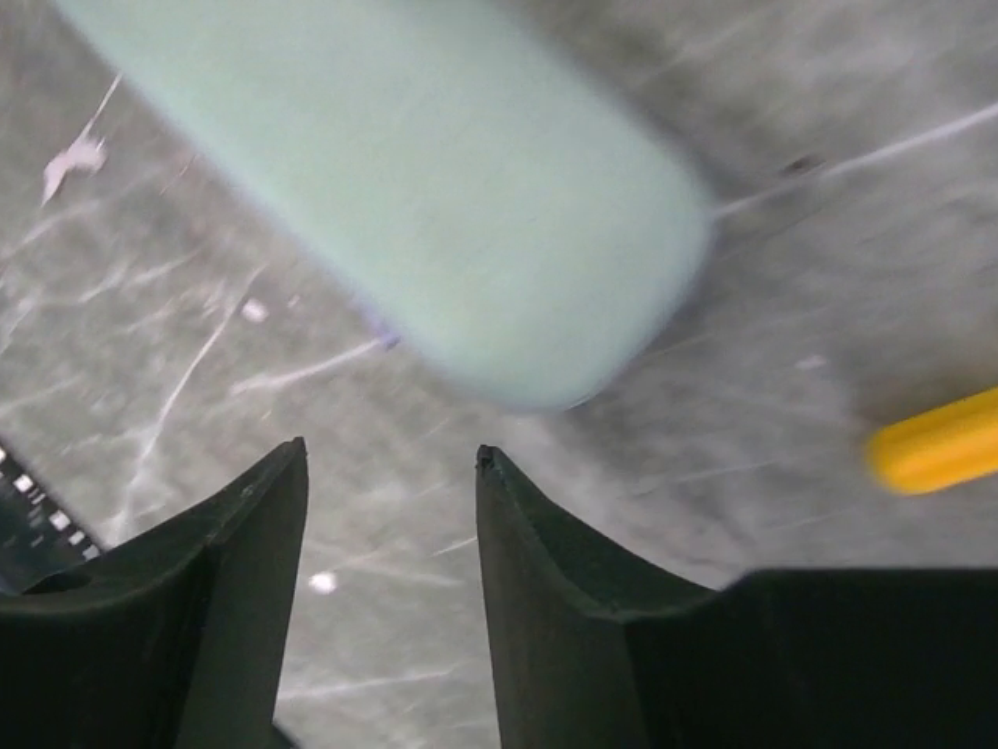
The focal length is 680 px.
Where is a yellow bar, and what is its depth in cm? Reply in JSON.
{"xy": [973, 429], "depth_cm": 16.7}
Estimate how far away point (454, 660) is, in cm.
25.3
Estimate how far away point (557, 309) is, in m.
0.144
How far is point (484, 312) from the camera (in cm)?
14.8
